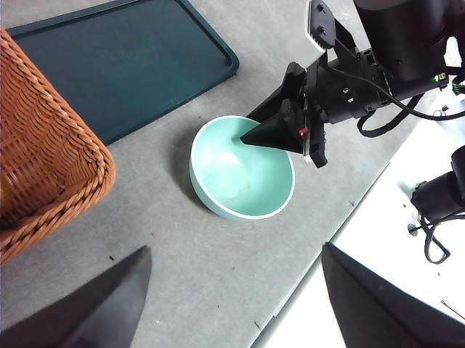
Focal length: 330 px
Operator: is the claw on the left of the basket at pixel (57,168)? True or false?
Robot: false
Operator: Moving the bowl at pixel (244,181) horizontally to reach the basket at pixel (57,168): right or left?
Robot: left
